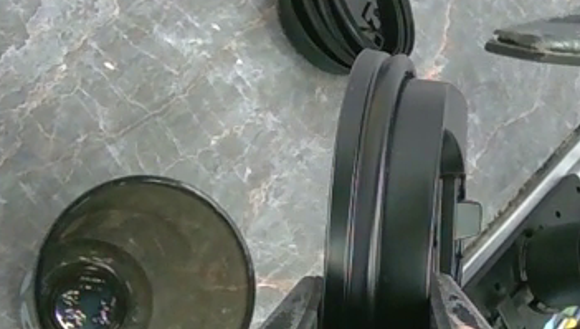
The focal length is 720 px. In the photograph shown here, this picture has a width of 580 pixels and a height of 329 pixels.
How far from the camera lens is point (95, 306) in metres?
0.362

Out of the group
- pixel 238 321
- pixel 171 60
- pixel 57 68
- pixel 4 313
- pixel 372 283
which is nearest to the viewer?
pixel 372 283

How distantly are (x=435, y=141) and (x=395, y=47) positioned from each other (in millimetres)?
355

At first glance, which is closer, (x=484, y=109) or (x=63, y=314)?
(x=63, y=314)

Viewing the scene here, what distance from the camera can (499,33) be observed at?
0.477 ft

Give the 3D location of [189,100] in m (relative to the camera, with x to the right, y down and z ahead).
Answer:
(-0.056, -0.036, 0.422)

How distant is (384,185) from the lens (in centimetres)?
12.2

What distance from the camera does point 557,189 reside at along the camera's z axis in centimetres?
57.4

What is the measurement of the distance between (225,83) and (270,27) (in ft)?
0.176

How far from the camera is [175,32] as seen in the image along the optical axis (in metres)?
0.427

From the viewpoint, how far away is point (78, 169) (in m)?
0.380

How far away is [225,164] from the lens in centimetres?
42.4

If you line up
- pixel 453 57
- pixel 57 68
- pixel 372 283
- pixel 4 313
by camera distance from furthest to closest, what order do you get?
1. pixel 453 57
2. pixel 57 68
3. pixel 4 313
4. pixel 372 283

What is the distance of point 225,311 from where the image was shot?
11.78 inches

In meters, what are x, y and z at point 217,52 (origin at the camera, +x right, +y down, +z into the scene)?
(-0.041, -0.066, 0.440)

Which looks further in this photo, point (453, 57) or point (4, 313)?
point (453, 57)

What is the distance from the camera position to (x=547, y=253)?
497mm

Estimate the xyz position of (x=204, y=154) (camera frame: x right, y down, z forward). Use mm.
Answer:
(-47, -5, 418)

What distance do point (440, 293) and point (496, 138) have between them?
0.456 metres

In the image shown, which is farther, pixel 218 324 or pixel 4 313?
pixel 4 313

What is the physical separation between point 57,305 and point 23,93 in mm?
106

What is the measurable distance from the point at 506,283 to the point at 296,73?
219mm
